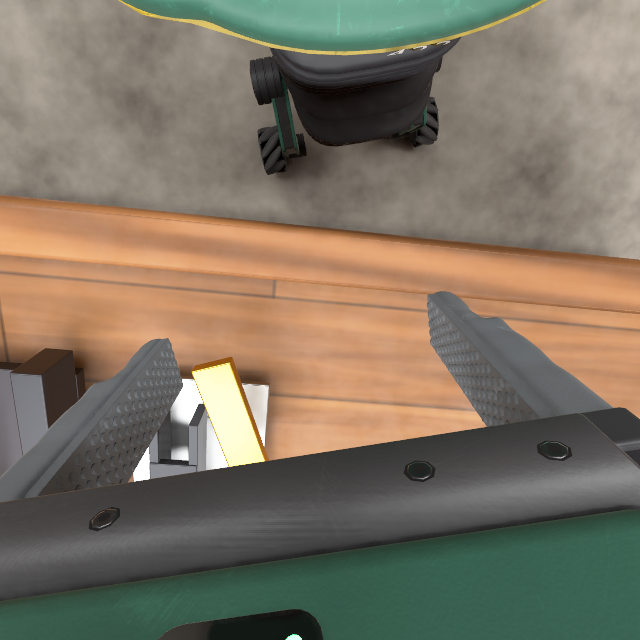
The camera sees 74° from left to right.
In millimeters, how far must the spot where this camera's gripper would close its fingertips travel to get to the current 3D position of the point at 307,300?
288

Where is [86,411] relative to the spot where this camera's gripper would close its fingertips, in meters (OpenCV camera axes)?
(-0.062, 0.018, -0.058)

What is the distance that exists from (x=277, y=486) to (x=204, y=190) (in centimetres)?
129.0

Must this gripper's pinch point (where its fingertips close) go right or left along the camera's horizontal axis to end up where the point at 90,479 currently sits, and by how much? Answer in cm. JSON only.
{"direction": "left", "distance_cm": 5.4}

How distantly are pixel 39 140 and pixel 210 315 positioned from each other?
109.3 centimetres

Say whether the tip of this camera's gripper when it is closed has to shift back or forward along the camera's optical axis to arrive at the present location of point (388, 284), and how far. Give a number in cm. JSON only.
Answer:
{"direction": "forward", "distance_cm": 27.2}

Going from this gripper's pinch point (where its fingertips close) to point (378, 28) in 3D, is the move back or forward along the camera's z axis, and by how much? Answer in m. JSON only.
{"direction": "forward", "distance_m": 0.159}

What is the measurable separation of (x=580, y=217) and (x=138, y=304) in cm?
133.5

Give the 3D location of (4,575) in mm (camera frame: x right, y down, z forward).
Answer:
(-45, 36, 60)

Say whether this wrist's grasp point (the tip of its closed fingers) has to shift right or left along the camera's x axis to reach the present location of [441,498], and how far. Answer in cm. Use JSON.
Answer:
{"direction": "right", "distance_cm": 2.5}

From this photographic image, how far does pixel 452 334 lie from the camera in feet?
0.481

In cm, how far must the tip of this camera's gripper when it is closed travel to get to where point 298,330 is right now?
29.9

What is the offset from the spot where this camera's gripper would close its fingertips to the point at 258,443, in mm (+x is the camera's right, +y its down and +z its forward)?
(-55, 118, 254)

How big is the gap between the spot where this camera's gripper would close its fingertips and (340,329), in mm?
301

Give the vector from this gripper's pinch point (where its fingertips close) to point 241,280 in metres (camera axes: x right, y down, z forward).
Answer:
(-0.077, -0.052, 0.276)

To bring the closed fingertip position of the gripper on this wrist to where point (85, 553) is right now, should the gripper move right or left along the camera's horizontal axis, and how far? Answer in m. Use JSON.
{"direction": "left", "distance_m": 0.026}

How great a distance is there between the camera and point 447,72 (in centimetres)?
116.1

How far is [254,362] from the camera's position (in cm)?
49.5

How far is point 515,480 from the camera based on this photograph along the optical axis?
6.1 cm

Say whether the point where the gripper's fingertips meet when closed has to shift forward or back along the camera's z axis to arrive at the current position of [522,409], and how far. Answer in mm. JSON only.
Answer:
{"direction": "back", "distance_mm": 86}
